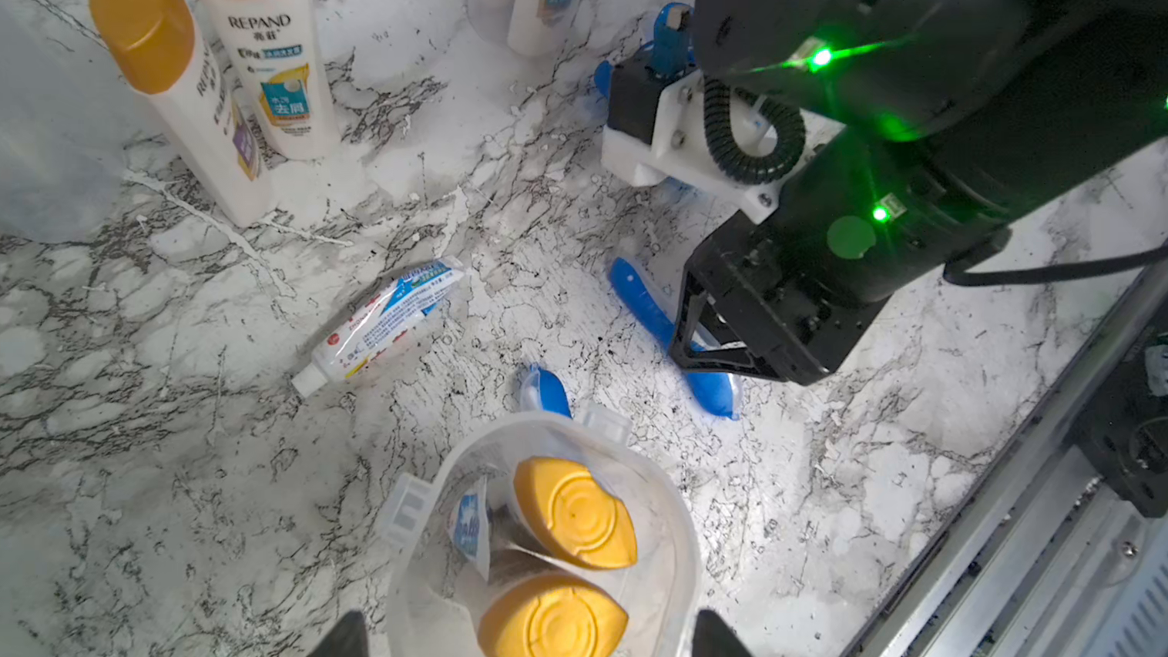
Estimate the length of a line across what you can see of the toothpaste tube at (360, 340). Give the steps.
Real span ~ 9.6 cm
Opposite edges: (300, 393), (453, 259)
Span in pixels = sqrt((453 - 300)**2 + (393 - 259)**2) = 203 px
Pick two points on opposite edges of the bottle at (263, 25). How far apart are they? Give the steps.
Real span ~ 3.8 cm
Opposite edges: (225, 44), (312, 3)
Span in pixels = sqrt((312 - 225)**2 + (44 - 3)**2) = 96 px
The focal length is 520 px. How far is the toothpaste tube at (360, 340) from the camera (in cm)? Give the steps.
Depth = focal length * real span / span in pixels = 520 * 9.6 / 203 = 24.6 cm
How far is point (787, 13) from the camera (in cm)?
10.4
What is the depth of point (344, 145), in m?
0.29
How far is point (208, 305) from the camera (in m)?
0.25
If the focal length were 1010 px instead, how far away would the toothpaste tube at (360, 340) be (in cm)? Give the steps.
Depth = focal length * real span / span in pixels = 1010 * 9.6 / 203 = 47.8 cm
